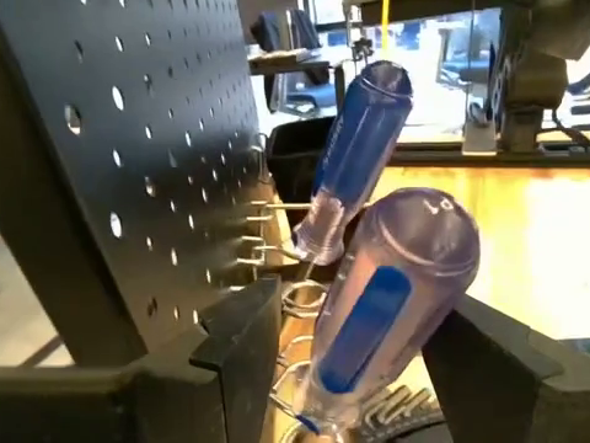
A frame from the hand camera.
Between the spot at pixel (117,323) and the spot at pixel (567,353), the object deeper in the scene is the spot at pixel (117,323).
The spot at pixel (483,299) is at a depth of 36.2 cm.
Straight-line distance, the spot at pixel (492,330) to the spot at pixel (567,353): 1.2 cm.
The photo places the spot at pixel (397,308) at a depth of 7.0 cm.
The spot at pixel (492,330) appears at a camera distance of 7.2 cm.
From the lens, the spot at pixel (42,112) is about 7.9 cm away.
